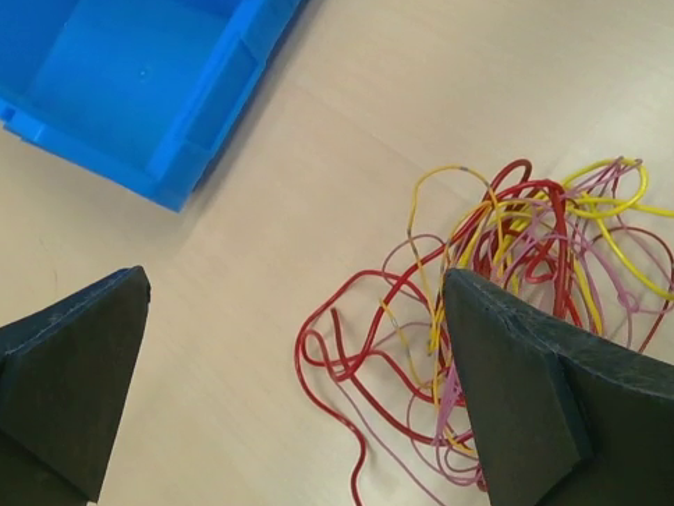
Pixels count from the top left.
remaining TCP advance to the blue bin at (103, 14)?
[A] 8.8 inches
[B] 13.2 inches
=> [B] 13.2 inches
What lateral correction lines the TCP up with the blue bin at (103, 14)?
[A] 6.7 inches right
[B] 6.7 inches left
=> [B] 6.7 inches left
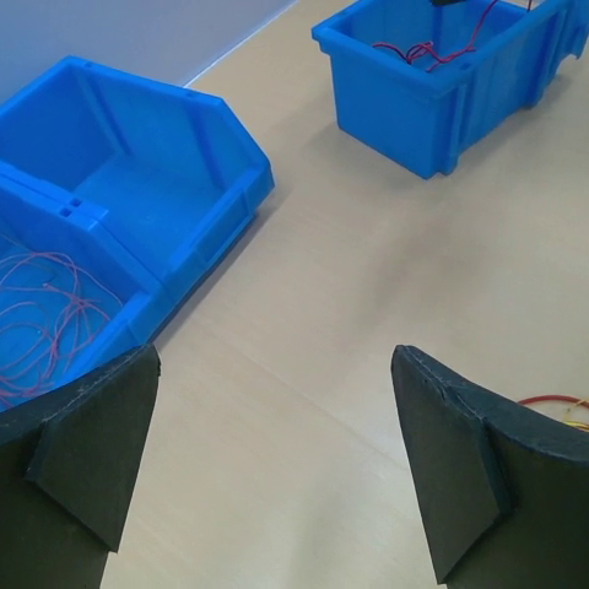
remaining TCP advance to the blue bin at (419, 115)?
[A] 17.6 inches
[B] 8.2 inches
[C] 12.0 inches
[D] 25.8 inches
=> [C] 12.0 inches
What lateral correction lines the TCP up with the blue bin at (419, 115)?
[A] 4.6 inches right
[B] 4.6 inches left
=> [A] 4.6 inches right
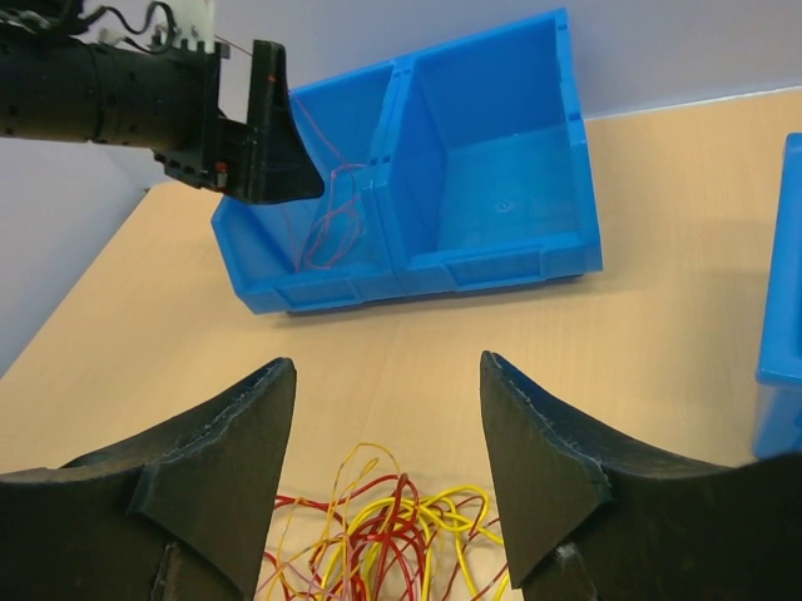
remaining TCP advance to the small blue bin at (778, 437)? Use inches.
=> 0.9 inches.
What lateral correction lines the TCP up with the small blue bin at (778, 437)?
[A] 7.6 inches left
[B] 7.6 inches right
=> [B] 7.6 inches right
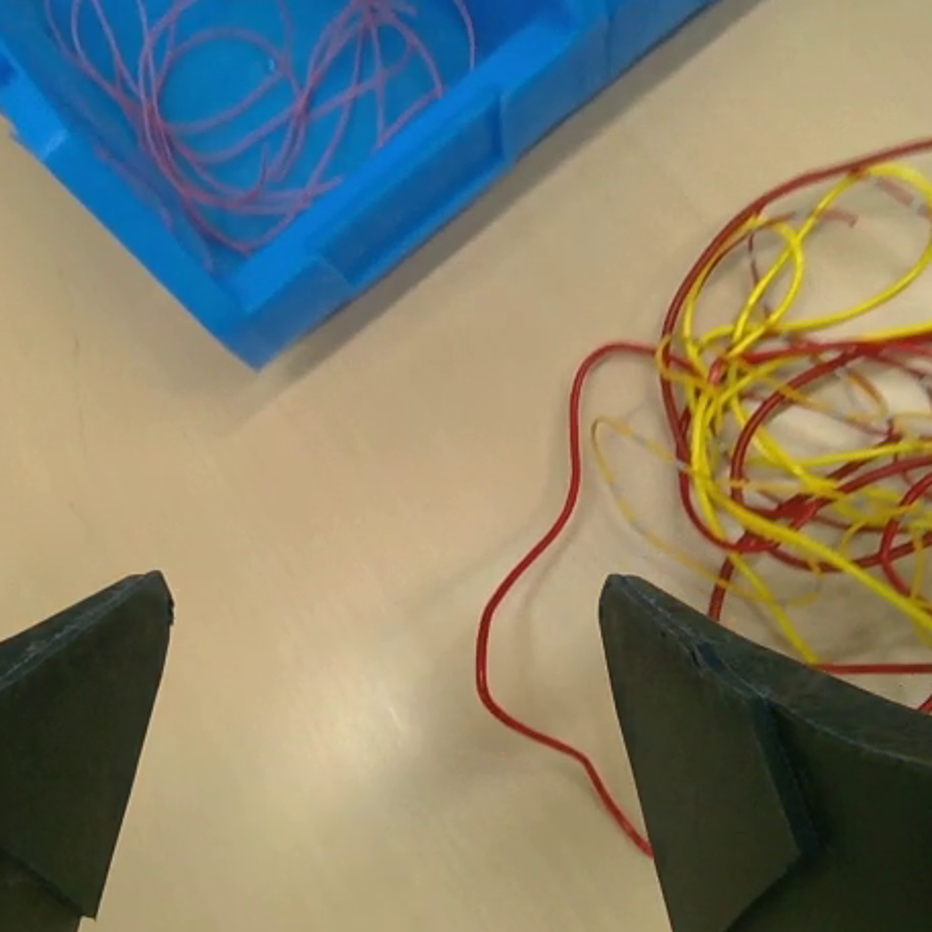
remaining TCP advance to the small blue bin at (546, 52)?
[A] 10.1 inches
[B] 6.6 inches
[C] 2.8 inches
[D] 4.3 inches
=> [B] 6.6 inches
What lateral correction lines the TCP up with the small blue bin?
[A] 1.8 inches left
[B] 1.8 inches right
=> [B] 1.8 inches right
